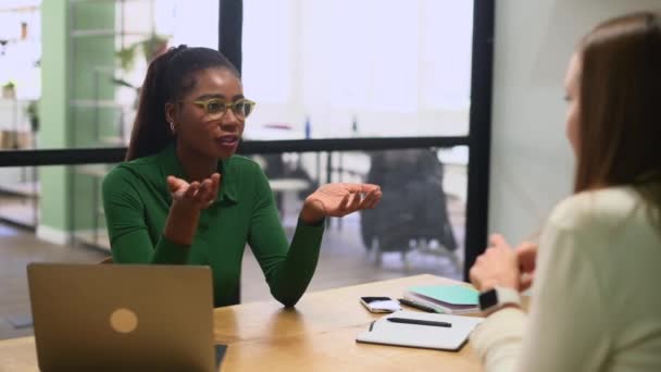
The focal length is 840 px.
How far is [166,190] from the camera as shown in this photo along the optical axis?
6.70 ft

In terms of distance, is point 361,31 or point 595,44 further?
point 361,31

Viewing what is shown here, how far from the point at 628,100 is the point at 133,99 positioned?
7.92ft

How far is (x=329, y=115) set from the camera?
137 inches

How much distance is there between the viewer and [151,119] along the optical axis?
212 centimetres

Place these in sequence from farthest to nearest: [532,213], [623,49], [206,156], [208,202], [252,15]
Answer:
[532,213] → [252,15] → [206,156] → [208,202] → [623,49]

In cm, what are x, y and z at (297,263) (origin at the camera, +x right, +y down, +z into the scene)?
(-8, 19, 199)

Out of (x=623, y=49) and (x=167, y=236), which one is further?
(x=167, y=236)

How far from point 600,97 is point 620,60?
2.0 inches

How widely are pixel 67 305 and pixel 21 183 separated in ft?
5.12

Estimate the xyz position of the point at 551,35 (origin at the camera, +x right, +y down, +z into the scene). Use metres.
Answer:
(0.96, -0.65, 3.62)

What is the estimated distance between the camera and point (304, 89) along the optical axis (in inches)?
137

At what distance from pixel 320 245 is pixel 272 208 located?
24 cm

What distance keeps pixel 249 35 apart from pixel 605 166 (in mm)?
2202

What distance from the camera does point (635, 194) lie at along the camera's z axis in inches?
40.5

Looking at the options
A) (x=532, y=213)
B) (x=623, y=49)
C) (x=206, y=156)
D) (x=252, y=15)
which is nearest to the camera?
(x=623, y=49)

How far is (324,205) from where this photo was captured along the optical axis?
6.29ft

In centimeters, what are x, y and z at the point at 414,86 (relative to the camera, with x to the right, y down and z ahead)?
(39, -46, 385)

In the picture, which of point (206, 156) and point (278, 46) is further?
point (278, 46)

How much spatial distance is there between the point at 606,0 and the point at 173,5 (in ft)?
5.70

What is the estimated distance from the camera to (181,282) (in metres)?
1.29

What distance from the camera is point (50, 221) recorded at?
3.12m

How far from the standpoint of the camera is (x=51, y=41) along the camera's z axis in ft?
9.09
